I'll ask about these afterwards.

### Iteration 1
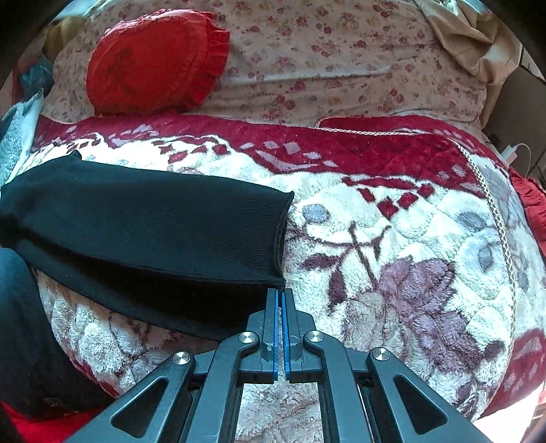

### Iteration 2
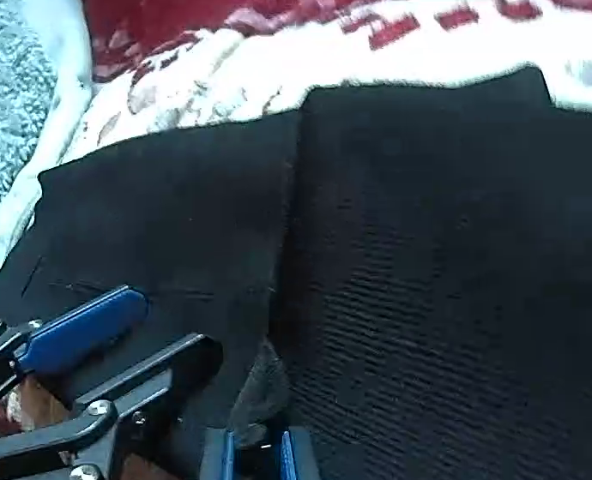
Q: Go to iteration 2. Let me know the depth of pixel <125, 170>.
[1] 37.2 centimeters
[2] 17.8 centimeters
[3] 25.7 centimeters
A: 3
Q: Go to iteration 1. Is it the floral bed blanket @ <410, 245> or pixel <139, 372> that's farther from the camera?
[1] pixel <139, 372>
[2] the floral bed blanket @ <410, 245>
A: 2
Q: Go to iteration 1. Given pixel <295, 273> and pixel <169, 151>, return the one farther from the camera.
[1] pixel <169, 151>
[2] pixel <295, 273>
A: 1
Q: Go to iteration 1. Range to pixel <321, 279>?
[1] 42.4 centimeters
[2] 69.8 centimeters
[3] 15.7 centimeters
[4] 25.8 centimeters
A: 3
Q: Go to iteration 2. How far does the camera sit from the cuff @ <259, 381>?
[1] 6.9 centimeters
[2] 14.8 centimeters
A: 2
